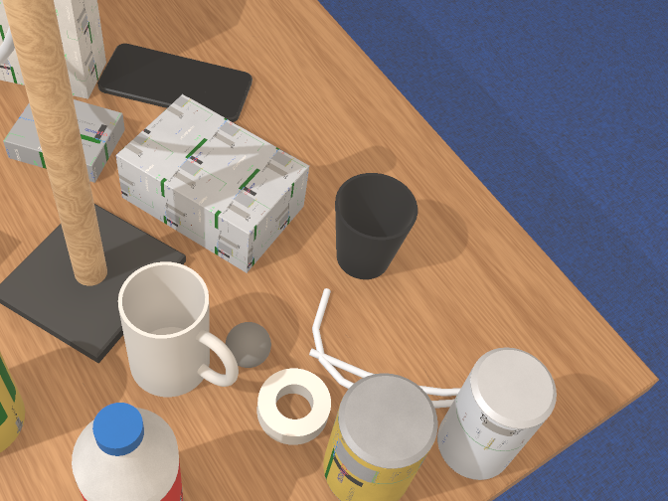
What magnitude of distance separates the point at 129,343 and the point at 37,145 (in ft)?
0.876

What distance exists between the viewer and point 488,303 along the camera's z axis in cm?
80.3

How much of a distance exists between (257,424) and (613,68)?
2.044 metres

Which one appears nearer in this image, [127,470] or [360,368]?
[127,470]

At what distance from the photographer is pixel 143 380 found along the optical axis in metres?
0.695

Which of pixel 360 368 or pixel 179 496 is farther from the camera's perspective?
pixel 360 368

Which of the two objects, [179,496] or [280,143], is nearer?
[179,496]

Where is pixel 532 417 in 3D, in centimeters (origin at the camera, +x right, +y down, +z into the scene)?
(14.5, 12.2, 60.6)

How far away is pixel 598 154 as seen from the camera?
7.280 feet

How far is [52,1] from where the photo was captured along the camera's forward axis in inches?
19.77

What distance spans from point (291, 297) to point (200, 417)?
14.3 centimetres

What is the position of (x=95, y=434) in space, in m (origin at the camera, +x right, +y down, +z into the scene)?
(-0.145, 0.112, 0.509)

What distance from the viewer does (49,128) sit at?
57.5 cm

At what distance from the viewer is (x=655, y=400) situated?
1822mm

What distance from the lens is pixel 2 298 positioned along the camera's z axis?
0.730 m

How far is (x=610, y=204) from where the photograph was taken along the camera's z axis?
2.126 m

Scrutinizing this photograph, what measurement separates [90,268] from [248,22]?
1.315 feet
